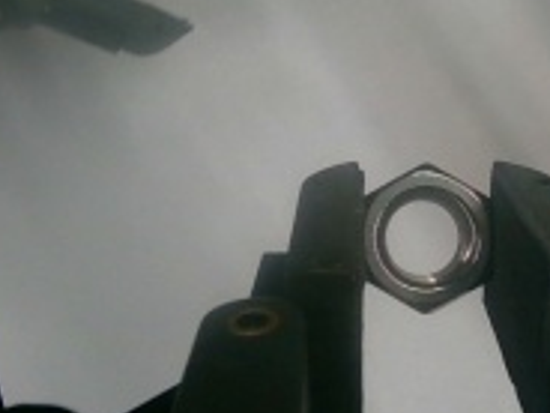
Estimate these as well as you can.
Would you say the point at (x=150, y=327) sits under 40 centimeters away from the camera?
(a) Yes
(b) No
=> a
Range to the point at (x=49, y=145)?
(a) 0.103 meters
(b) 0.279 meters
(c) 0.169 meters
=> b
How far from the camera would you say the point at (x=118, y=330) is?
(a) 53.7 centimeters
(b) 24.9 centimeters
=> b
